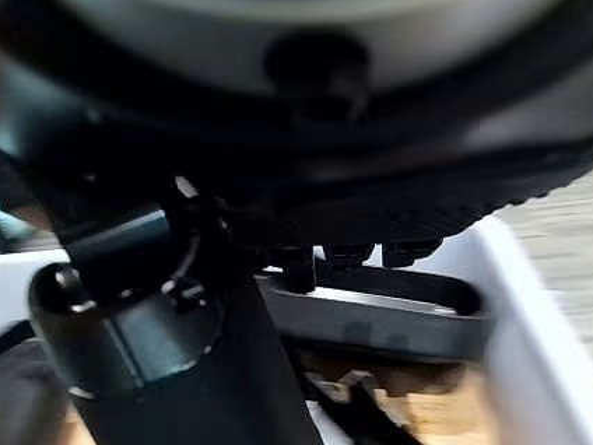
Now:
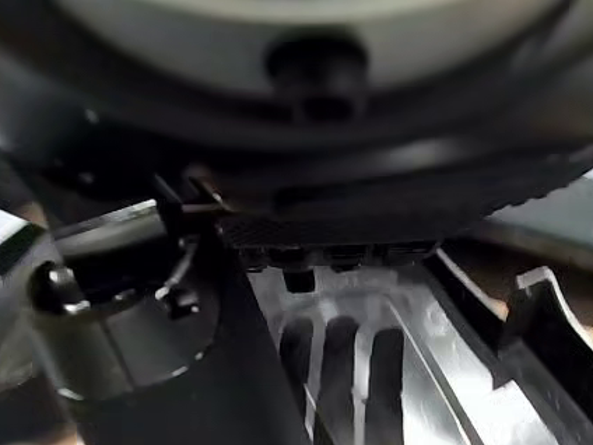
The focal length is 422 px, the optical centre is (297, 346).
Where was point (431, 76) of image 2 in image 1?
on the gripper
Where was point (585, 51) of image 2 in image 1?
on the gripper
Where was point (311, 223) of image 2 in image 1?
on the gripper
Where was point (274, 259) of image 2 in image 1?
on the gripper
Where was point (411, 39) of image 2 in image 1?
on the gripper
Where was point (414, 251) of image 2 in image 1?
on the gripper
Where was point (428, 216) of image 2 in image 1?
on the gripper
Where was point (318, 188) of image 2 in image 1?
on the gripper
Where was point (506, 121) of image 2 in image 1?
on the gripper
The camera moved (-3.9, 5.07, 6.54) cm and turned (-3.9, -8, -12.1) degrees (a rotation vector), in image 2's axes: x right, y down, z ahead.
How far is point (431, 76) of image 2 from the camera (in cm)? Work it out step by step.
Match in image 1: it moves with the camera, so can't triangulate
Depth ≈ 5.0 cm
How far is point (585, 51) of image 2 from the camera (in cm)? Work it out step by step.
Match in image 1: it moves with the camera, so can't triangulate
Depth ≈ 4.7 cm
